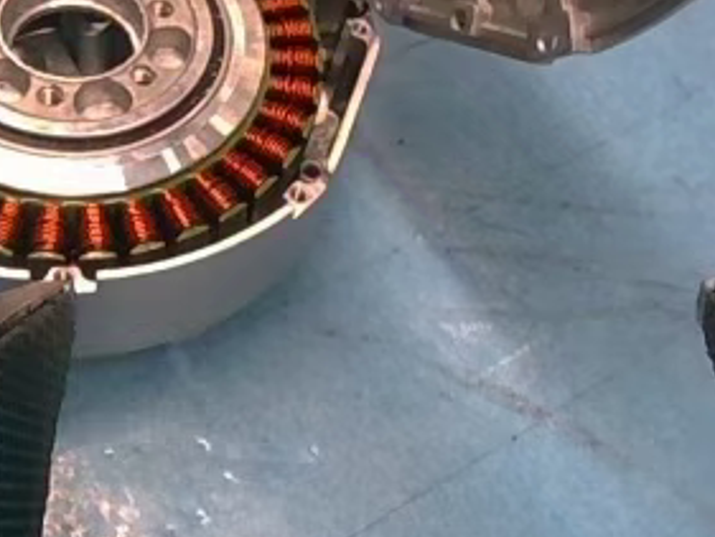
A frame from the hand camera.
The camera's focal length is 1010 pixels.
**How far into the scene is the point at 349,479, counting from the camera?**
6.3 in

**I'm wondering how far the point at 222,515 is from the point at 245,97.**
2.5 in

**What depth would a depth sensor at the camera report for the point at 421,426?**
6.6 in

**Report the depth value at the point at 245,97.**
6.1 in

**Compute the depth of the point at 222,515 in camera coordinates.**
6.0 in

